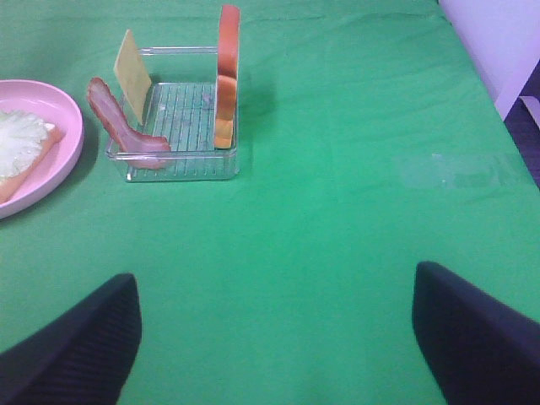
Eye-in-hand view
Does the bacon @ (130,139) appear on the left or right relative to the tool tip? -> Pretty sure it's left.
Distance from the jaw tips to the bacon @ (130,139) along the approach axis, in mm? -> Estimated 340 millimetres.
